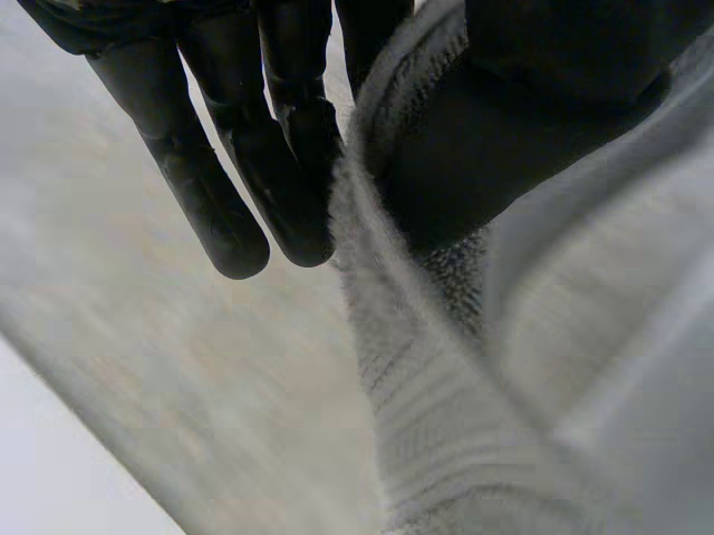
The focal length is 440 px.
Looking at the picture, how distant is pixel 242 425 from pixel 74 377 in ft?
0.784

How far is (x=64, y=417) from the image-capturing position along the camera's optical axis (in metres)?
0.581

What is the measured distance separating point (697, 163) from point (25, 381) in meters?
0.974

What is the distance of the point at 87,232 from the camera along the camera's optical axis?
1.993 ft

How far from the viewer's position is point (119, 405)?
0.585 m

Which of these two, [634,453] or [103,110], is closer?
[634,453]

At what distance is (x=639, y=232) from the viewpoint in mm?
602

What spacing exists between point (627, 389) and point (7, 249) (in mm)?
854

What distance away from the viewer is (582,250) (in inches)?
23.65

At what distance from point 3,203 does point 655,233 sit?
0.911 metres

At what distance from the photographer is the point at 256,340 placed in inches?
23.34

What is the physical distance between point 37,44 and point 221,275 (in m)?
0.441

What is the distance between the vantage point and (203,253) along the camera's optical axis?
60.5cm

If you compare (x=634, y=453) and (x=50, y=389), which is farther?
(x=50, y=389)

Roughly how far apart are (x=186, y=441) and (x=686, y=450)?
57.9 centimetres

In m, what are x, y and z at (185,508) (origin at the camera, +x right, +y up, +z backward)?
(-0.227, -0.313, -0.571)

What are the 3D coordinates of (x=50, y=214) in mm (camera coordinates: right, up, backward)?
(-432, 80, -610)

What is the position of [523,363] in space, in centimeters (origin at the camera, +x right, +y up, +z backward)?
(22.2, -12.4, -58.5)

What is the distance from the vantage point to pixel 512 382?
579 millimetres

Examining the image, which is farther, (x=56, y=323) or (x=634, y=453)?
(x=56, y=323)

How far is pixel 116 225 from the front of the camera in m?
0.609
